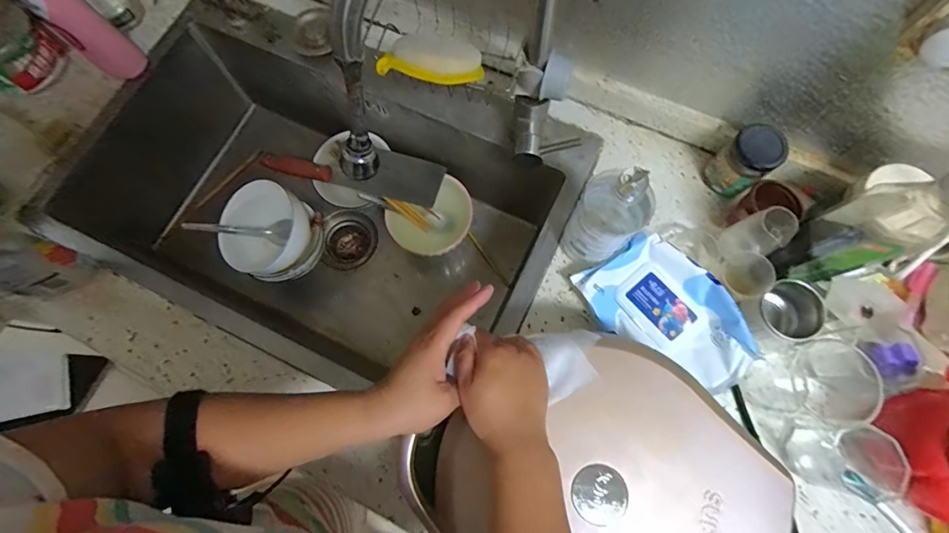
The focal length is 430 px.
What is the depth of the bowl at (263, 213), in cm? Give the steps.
Edges: (216, 235), (311, 235)
Real size: about 14.1 cm
Size in the image = 311 - 216 = 95 px
Depth = focal length * real size / size in the image = 430 * 14.1 / 95 = 63.8 cm
